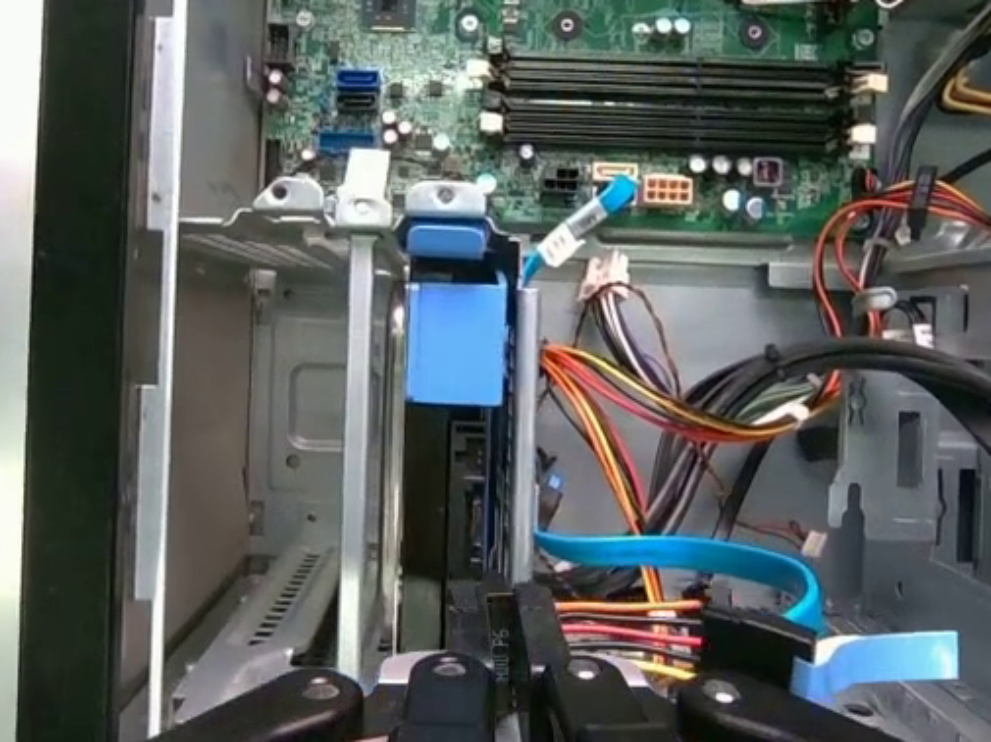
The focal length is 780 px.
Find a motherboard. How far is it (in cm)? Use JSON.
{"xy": [509, 10], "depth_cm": 31.2}
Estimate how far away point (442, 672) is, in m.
0.110
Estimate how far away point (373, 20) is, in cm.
31.2
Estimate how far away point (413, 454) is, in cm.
17.5
